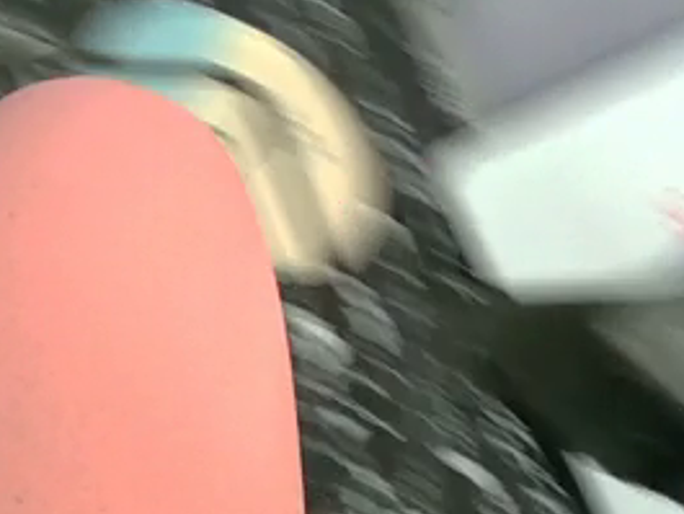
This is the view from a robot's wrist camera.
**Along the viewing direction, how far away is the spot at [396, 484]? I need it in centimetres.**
roughly 62.7 cm

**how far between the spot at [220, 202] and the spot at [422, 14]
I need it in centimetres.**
roughly 80.6 cm

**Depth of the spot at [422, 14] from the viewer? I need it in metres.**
roughly 0.924 m

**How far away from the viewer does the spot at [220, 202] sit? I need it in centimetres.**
roughly 14.8 cm

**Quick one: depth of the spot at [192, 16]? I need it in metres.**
roughly 0.722 m

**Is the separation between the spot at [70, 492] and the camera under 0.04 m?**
nope

